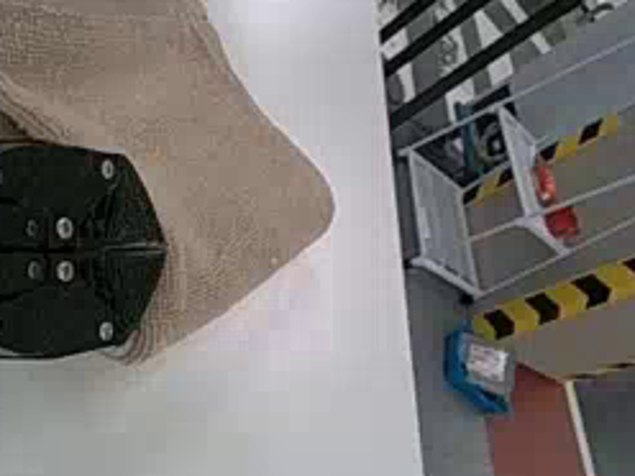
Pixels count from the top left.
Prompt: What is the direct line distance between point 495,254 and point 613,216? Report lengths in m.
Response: 0.48 m

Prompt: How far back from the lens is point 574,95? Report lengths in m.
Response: 2.31 m

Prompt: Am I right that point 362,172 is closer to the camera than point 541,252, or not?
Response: yep

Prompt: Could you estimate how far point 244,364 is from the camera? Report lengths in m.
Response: 0.30 m

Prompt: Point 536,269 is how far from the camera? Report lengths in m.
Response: 2.07 m

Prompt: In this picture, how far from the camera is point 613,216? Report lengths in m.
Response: 1.91 m

